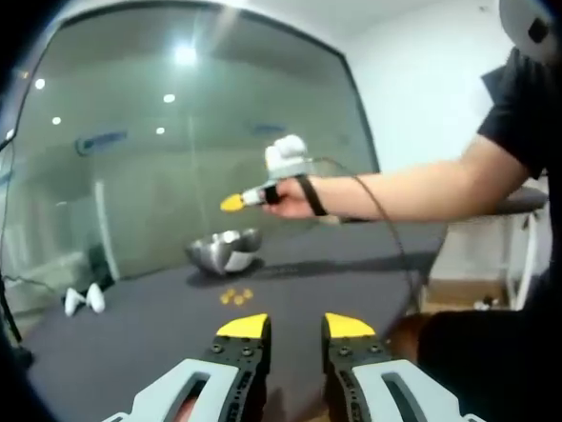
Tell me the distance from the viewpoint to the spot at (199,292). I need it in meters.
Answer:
0.368 meters
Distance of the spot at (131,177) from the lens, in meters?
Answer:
0.604 meters
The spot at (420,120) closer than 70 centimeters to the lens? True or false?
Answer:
false
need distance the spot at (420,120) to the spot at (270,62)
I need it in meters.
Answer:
1.153 meters
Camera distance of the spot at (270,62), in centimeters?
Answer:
100.8 centimeters
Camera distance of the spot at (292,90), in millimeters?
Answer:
1091 millimeters
